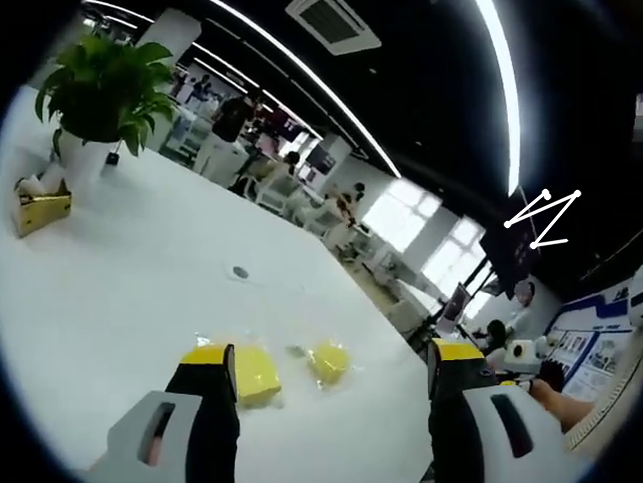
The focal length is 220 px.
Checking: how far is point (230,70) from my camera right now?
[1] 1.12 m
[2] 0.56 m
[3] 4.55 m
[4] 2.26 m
[3] 4.55 m
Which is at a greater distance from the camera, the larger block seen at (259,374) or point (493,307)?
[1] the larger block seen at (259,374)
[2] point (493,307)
[2] point (493,307)
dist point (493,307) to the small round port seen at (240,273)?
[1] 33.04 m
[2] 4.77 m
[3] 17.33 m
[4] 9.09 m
[2] 4.77 m
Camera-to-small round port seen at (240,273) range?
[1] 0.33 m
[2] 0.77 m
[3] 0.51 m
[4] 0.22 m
[3] 0.51 m
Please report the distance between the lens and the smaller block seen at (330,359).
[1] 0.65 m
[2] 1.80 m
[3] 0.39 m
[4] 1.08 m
[3] 0.39 m
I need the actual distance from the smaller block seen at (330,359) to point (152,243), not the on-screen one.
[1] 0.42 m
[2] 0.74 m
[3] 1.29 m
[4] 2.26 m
[1] 0.42 m
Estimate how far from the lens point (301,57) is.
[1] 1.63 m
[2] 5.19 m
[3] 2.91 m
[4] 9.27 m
[3] 2.91 m
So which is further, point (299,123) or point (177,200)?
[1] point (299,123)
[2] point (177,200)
[1] point (299,123)
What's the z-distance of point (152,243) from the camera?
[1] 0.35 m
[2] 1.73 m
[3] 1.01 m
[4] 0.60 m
[1] 0.35 m
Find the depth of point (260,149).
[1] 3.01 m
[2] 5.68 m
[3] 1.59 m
[1] 3.01 m
